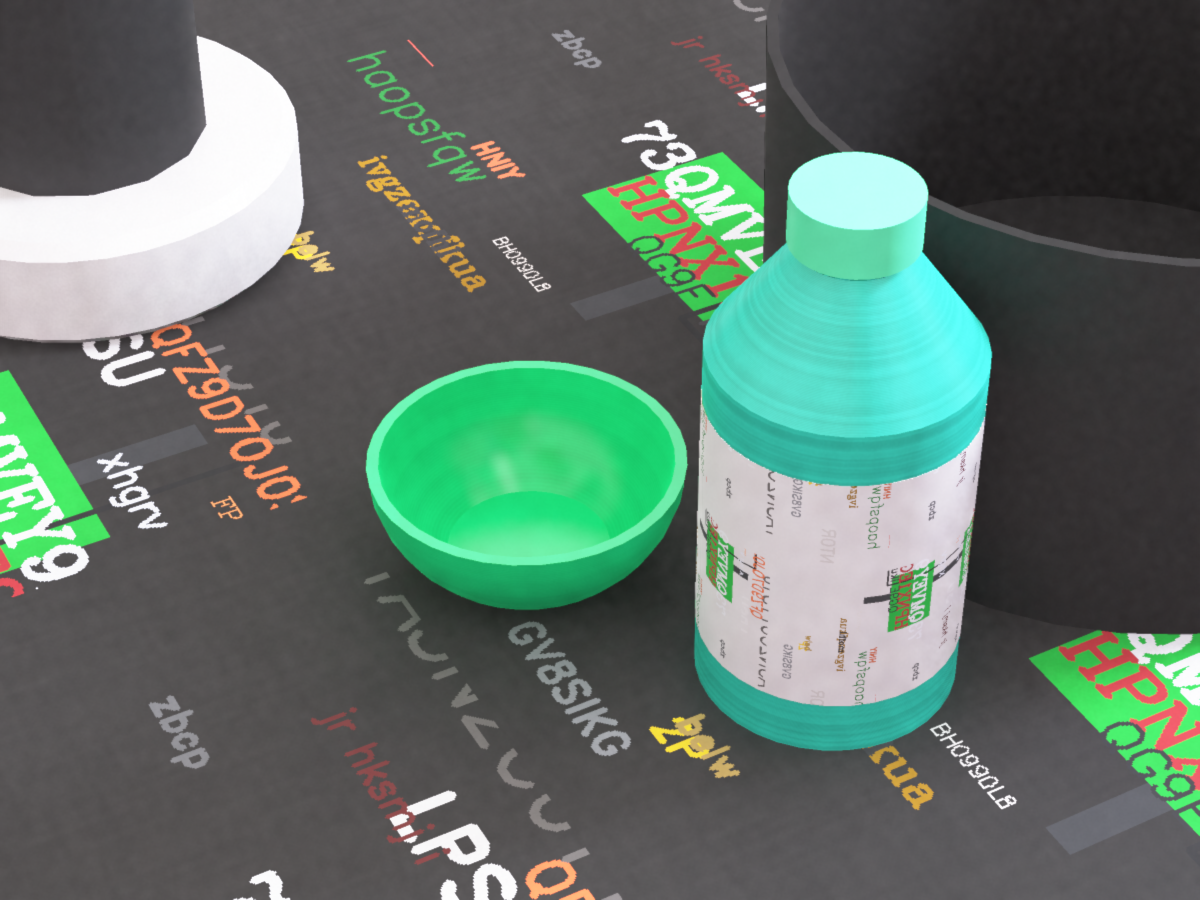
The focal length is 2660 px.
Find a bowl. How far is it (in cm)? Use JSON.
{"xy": [527, 481], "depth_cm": 70.6}
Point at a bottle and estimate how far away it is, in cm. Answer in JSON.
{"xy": [838, 469], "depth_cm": 58.1}
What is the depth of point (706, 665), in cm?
64.7
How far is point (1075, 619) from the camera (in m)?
0.668
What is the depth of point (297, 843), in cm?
61.4
